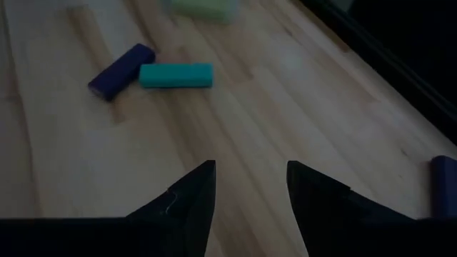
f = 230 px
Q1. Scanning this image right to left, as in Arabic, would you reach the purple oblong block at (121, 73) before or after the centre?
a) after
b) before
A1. a

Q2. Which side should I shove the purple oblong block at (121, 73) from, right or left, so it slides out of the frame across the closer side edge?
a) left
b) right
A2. b

